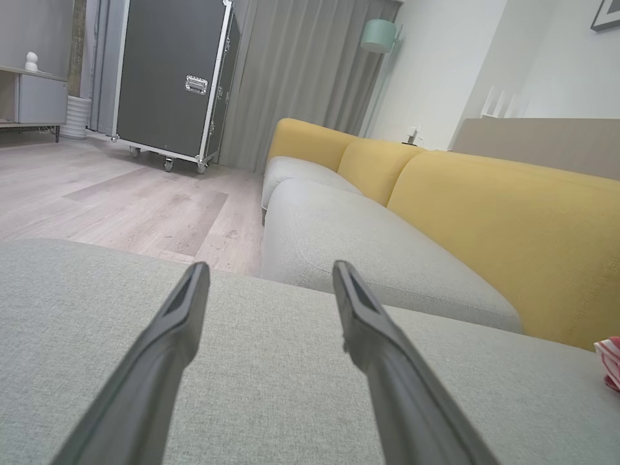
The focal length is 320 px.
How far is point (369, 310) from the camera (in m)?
0.08
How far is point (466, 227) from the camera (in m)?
1.03
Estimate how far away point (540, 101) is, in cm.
150.4
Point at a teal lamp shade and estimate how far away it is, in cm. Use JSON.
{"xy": [378, 35], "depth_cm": 275.6}
